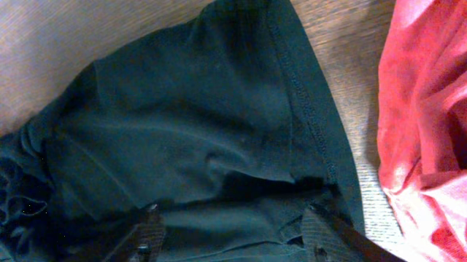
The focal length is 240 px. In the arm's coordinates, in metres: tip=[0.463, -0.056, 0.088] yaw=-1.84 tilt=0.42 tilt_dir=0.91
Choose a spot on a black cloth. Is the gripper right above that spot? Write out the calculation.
Black cloth: pixel (197, 124)
Going straight down, the gripper lands at: (279, 146)
Error right in the image: about -0.067 m
Error up in the image: about 0.011 m
Image right, in the arm's axes = (cos(yaw), sin(yaw)) = (cos(-1.84), sin(-1.84)) = (-0.266, -0.964)
Image up, in the arm's axes = (-sin(yaw), cos(yaw)) = (0.964, -0.266)
Move = error right * image right + error up * image up = -0.067 * (-0.266, -0.964) + 0.011 * (0.964, -0.266) = (0.028, 0.062) m
Target = tip + move = (0.463, -0.056) + (0.028, 0.062) = (0.491, 0.006) m
Length of the move = sqrt(0.028^2 + 0.062^2) = 0.068 m
Lined up (within 0.02 m)? 0.068 >= 0.02, so no
